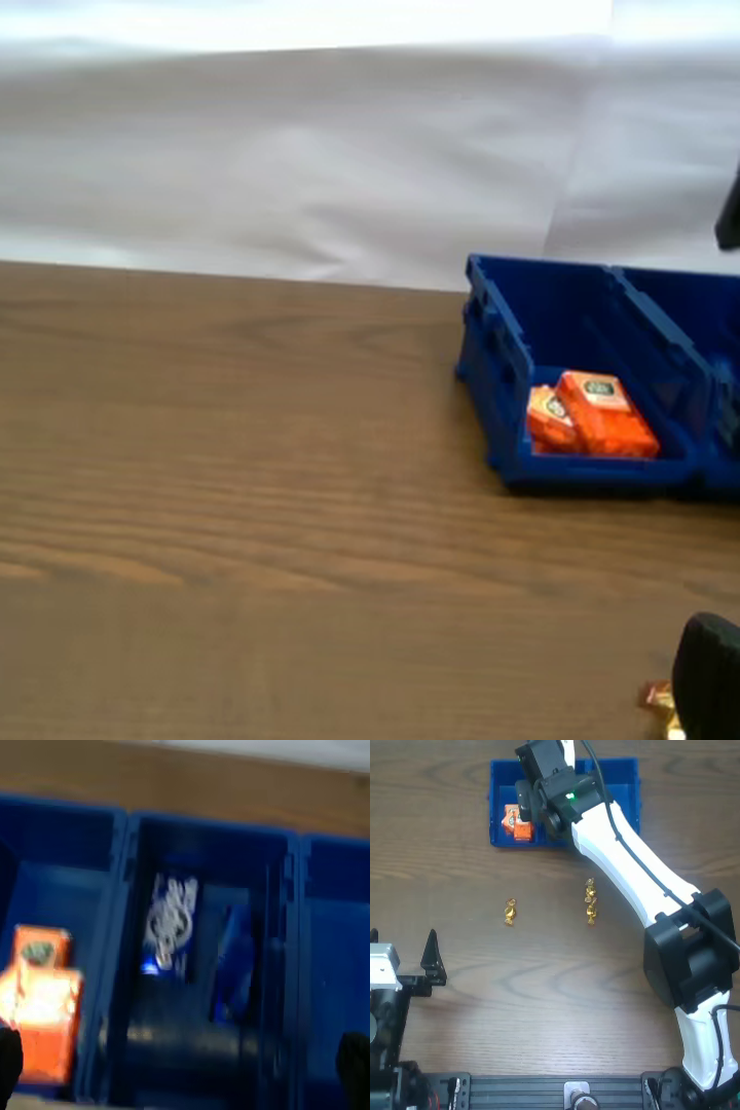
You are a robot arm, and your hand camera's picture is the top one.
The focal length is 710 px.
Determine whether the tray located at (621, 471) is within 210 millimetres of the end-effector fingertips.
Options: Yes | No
No
